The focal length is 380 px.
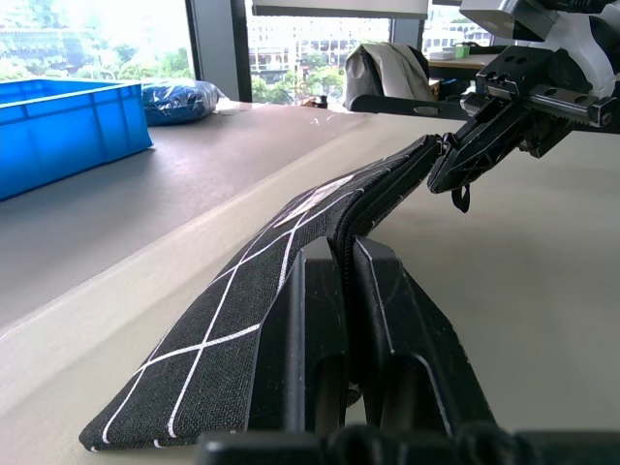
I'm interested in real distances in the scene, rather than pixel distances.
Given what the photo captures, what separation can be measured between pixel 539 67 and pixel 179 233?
0.260 meters

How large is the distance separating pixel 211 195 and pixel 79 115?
0.667ft

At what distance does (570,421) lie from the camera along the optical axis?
146 mm

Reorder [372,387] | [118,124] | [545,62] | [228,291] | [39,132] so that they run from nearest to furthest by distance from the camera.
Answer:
[372,387]
[228,291]
[545,62]
[39,132]
[118,124]

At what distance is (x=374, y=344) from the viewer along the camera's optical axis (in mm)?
64

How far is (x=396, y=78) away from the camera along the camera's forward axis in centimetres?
105.3

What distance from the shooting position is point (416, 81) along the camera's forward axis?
3.475 ft

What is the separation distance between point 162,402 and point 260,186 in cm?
26.3

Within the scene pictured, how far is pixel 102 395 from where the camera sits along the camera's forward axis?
6.17 inches

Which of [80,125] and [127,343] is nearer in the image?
[127,343]

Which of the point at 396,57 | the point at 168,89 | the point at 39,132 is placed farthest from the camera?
the point at 396,57

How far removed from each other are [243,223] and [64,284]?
127mm

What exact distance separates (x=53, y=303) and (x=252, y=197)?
0.178 m

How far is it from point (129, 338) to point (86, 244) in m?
0.123

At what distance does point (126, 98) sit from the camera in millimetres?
469

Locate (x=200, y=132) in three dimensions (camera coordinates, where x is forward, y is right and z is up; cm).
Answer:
(58.3, -16.7, 15.7)

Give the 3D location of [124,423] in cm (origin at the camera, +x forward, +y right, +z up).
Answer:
(13.2, -6.4, -6.6)

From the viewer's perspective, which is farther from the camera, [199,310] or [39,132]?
[39,132]

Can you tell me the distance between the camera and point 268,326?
6.7cm

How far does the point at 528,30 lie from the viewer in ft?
0.744

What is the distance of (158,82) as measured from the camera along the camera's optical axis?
0.630 metres

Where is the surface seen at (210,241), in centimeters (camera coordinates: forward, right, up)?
(27.5, -7.1, -0.5)

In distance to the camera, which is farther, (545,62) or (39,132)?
(39,132)
